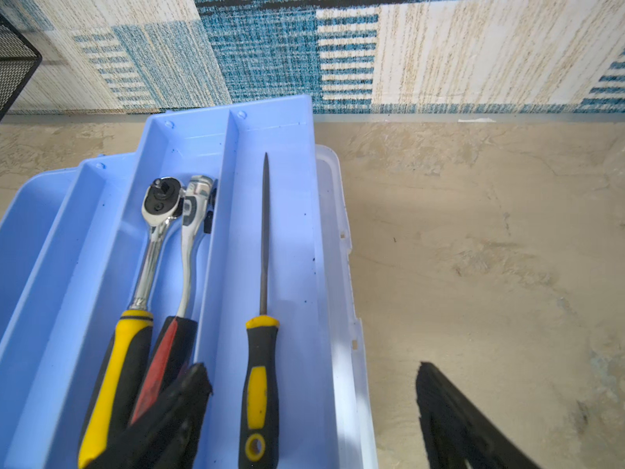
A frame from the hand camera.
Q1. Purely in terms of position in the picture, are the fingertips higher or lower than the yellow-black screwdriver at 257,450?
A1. In the picture, the fingertips appear higher than the yellow-black screwdriver at 257,450.

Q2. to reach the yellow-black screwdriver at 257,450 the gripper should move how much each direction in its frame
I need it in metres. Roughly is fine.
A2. Measured from the fingertips in the gripper frame, the yellow-black screwdriver at 257,450 lies 0.02 metres left, 0.04 metres down and 0.00 metres back.

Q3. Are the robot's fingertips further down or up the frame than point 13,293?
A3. The robot's fingertips are further down in the frame.

